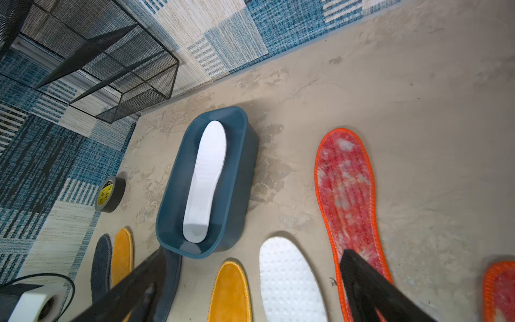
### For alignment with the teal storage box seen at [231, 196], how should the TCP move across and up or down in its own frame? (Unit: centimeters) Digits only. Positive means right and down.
(-3.6, 7.7)

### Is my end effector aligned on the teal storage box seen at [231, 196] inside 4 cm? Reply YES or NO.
NO

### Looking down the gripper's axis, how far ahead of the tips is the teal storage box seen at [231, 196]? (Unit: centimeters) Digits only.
15.5

